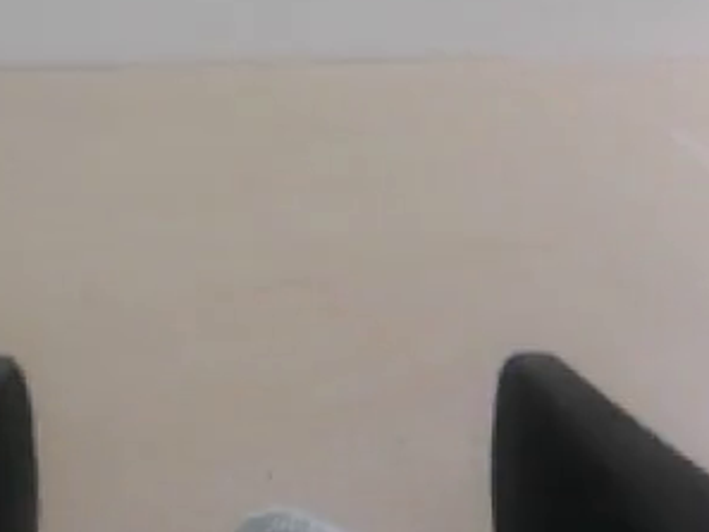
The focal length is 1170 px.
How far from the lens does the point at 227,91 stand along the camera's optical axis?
72.5 centimetres

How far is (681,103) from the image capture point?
97.1cm

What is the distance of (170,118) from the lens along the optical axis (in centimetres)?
66.7

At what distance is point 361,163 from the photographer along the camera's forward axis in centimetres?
69.6

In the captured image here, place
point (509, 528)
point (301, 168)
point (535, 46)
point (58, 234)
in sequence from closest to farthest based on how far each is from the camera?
point (509, 528) < point (58, 234) < point (301, 168) < point (535, 46)

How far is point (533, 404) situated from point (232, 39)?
0.677m

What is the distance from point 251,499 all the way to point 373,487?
5.2 centimetres

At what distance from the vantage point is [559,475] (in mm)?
103

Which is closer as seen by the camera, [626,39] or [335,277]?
[335,277]

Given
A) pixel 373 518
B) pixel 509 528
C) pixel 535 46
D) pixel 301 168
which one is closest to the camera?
pixel 509 528

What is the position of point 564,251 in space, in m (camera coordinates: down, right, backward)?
(-0.009, 0.119, -0.682)

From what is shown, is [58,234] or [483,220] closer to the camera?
[58,234]

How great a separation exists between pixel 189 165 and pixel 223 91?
0.369 ft

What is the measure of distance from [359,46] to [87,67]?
21.9 cm

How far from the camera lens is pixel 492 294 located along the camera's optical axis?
24.21 inches

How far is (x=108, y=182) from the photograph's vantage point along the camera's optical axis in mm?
582

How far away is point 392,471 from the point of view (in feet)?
1.548

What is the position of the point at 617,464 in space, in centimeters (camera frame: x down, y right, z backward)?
(1.5, 2.0, -9.6)

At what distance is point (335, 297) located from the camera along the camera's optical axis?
22.23 inches

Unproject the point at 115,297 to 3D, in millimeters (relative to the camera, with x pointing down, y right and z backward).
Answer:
(14, -103, -504)

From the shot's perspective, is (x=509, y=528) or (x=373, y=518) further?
(x=373, y=518)

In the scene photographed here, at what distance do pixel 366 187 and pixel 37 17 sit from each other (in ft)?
0.700

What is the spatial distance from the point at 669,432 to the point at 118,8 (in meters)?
0.388
